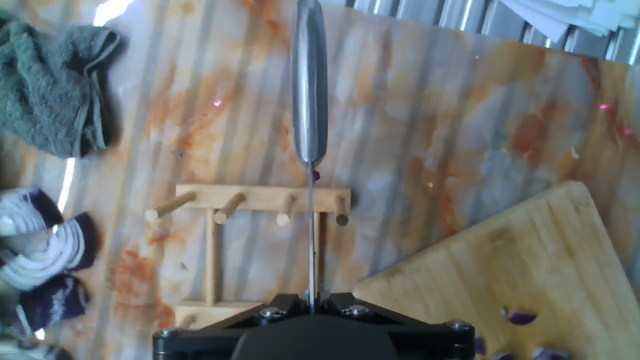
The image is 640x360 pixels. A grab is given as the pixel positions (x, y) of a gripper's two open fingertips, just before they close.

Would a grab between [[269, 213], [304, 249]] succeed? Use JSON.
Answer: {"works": false, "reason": "misses"}

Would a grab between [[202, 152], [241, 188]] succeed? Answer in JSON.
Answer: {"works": false, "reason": "misses"}

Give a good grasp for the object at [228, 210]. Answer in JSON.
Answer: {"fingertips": [[217, 194], [245, 217]]}

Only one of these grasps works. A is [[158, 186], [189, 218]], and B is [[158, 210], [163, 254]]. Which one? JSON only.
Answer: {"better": "A", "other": "finger_hits_object"}

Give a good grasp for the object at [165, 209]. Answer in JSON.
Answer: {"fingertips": [[165, 188], [182, 220]]}

